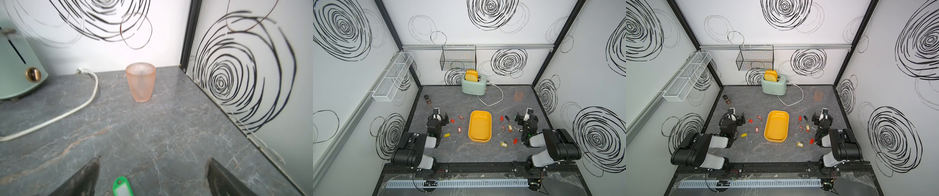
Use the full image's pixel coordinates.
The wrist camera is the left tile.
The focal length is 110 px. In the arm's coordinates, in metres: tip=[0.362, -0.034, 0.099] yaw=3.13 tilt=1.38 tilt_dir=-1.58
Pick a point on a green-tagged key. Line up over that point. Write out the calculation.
Green-tagged key: pixel (123, 186)
Where the gripper would land: (154, 194)
Offset right in the image ≈ -0.045 m
Offset up in the image ≈ 0.006 m
Image right, in the arm's axes = (cos(yaw), sin(yaw)) = (cos(3.13), sin(3.13)) = (-1.000, 0.012)
Image up, in the arm's axes = (-sin(yaw), cos(yaw)) = (-0.012, -1.000)
Move = offset right × image right + offset up × image up = -0.045 × (-1.000, 0.012) + 0.006 × (-0.012, -1.000) = (0.045, -0.007) m
Goal = tip + move = (0.362, -0.034) + (0.045, -0.007) = (0.407, -0.041) m
Length of the move = √(0.045² + (-0.007)²) = 0.046 m
Already lined up (within 0.02 m)? 0.046 ≥ 0.02, so no
